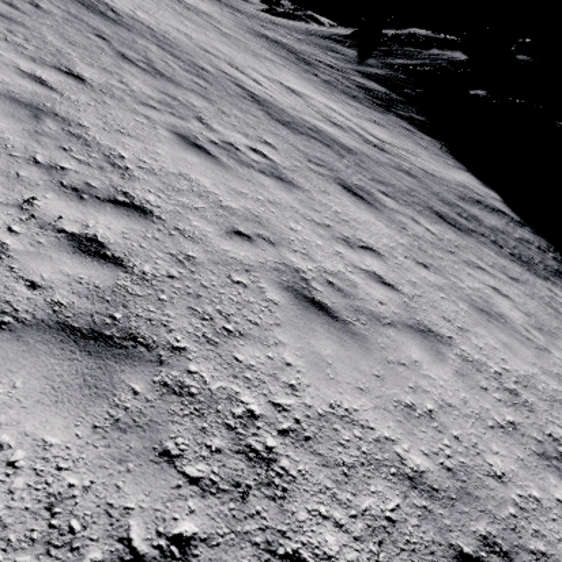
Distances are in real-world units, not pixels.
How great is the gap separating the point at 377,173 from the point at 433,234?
153 inches

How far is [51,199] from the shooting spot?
4360mm

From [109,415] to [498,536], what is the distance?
3.16 m

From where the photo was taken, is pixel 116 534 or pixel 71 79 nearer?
pixel 116 534

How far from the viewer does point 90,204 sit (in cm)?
460

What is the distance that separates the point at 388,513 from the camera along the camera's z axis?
3.16m

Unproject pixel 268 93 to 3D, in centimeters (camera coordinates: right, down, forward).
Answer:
(-41, -704, 1619)

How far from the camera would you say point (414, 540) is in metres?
3.07

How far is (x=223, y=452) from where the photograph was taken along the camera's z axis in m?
2.95

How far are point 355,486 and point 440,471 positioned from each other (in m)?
1.01

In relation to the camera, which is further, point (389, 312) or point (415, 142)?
point (415, 142)

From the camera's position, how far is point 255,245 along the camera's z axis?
5590 mm

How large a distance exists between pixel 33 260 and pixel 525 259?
46.0 feet

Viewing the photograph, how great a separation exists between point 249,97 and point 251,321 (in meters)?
11.4

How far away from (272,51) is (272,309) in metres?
28.4

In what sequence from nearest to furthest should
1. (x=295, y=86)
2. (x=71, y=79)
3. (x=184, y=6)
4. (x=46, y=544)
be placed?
(x=46, y=544)
(x=71, y=79)
(x=295, y=86)
(x=184, y=6)

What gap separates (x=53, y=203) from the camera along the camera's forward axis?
433cm

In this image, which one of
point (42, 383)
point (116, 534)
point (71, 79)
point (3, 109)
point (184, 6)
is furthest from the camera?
point (184, 6)

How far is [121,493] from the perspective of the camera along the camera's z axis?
246 centimetres

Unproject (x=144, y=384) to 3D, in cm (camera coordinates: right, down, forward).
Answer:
(-94, 71, 311)

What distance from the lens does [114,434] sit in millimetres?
2717

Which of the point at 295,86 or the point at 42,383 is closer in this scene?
the point at 42,383

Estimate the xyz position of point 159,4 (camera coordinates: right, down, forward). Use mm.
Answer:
(-5710, -13218, 20902)
